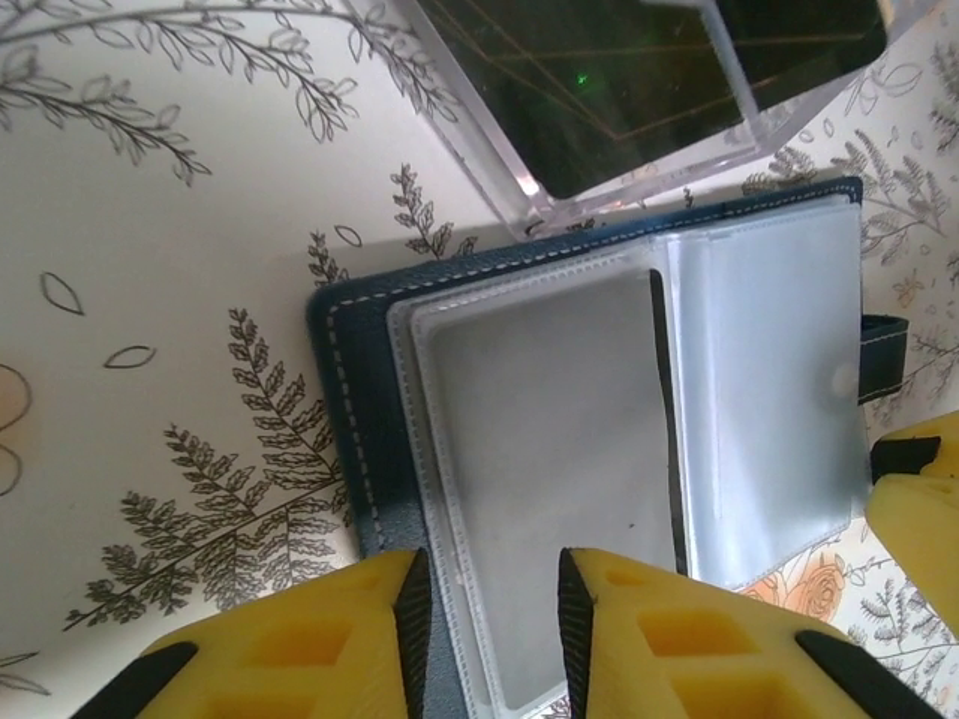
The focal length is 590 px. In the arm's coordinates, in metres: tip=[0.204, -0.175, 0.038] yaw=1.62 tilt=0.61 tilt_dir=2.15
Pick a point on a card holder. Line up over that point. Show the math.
Card holder: at (634, 390)
Where the gripper would land: (440, 527)
Error right in the picture: about 0.046 m
Error up in the picture: about 0.022 m
Picture right, in the arm's axes = (cos(yaw), sin(yaw)) = (cos(1.62), sin(1.62)) = (-0.049, 0.999)
Picture up, in the arm's axes = (-sin(yaw), cos(yaw)) = (-0.999, -0.049)
Move = error right * picture right + error up * picture up = 0.046 * (-0.049, 0.999) + 0.022 * (-0.999, -0.049) = (-0.024, 0.045) m
Target = tip + move = (0.204, -0.175) + (-0.024, 0.045) = (0.180, -0.130) m
Distance to move = sqrt((-0.024)^2 + 0.045^2) = 0.051 m
Lined up to begin with (within 0.02 m)? 0.051 >= 0.02, so no
